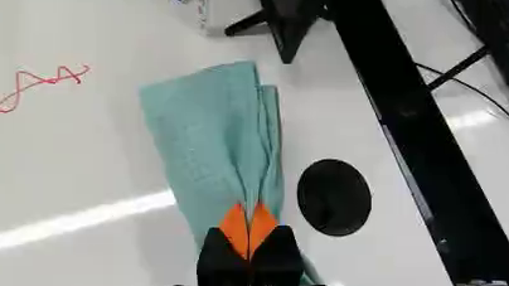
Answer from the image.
Suppose the lens faces north horizontally: is the black disc more to the east or west of the image centre?
east
Say someone nudges the black disc straight away from the middle of the picture. Would it slide left or right?
right
